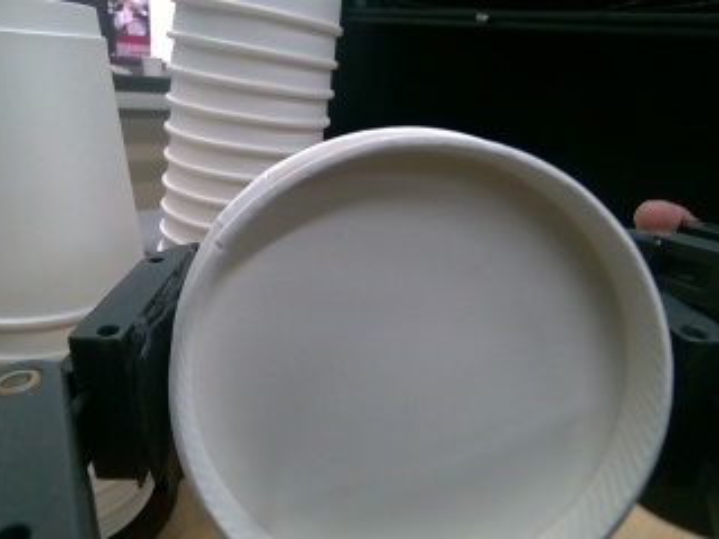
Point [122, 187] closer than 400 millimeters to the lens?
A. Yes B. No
A. Yes
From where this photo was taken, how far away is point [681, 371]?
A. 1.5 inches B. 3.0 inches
B. 3.0 inches
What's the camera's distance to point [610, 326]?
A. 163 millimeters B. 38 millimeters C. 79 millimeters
C. 79 millimeters
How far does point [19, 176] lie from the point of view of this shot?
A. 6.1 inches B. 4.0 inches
A. 6.1 inches
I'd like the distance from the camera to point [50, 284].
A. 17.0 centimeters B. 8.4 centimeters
A. 17.0 centimeters
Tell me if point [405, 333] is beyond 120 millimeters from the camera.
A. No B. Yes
A. No
